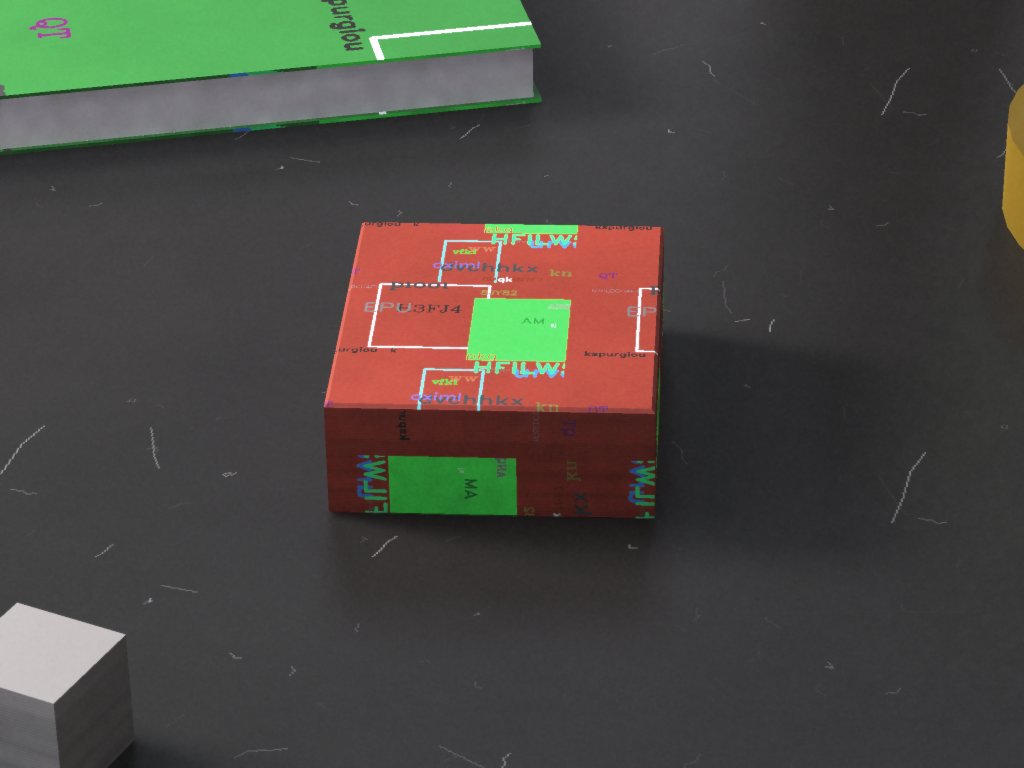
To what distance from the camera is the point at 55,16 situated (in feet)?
3.074

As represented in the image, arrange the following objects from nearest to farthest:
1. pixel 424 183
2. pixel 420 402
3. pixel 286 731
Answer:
pixel 286 731 → pixel 420 402 → pixel 424 183

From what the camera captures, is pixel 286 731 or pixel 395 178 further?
pixel 395 178

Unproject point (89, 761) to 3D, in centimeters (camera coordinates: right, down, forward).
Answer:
(-8.2, 7.3, 66.6)

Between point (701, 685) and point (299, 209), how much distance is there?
228 millimetres

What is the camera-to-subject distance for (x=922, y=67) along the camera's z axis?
0.941 metres

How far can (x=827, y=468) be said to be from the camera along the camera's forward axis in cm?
76.4

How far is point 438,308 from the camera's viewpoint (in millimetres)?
772

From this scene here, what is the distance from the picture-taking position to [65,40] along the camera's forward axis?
923 millimetres

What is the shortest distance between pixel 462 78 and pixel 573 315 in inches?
6.59

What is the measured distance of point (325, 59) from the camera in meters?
0.911

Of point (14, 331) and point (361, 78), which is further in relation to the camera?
point (361, 78)

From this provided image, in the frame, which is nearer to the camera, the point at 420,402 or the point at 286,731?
the point at 286,731

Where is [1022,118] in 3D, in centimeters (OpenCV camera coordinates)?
(12.8, -6.6, 85.9)

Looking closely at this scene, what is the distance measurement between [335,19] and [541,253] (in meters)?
0.165

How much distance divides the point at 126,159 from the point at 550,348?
0.188 m

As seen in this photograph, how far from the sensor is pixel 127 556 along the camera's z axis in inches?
29.05

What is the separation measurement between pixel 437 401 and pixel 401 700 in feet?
0.248

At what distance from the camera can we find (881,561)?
2.402 ft

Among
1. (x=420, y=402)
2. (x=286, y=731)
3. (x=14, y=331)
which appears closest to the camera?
(x=286, y=731)

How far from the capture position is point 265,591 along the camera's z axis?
0.725m

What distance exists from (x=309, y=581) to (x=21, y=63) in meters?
0.239

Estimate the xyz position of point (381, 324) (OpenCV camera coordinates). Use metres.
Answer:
(-0.029, -0.013, 0.766)
